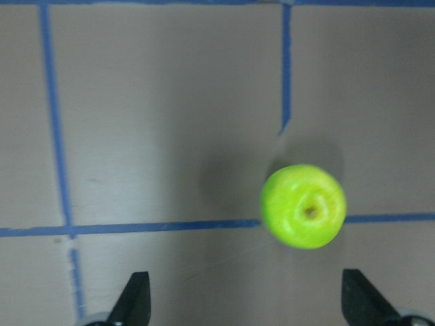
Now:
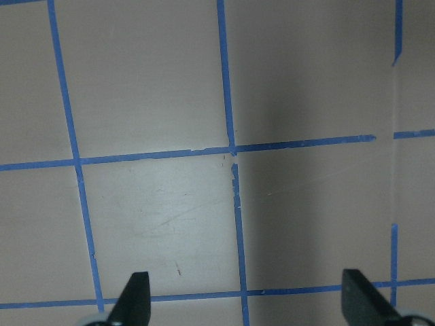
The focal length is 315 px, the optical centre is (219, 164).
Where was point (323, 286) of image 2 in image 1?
out of view
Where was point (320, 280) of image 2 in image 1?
out of view
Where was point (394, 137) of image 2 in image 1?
hidden
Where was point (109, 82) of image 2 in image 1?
out of view
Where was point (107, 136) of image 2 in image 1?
out of view
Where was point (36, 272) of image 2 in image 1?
out of view
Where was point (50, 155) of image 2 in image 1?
out of view
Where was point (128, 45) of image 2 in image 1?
out of view
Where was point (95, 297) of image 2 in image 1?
out of view
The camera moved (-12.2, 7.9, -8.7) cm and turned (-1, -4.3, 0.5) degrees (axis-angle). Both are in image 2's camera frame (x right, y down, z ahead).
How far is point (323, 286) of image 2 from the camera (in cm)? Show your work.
Match in image 1: out of view, so can't triangulate
Depth ≈ 50.7 cm
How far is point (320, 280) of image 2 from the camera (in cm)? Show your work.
Match in image 1: out of view, so can't triangulate
Depth ≈ 50.6 cm
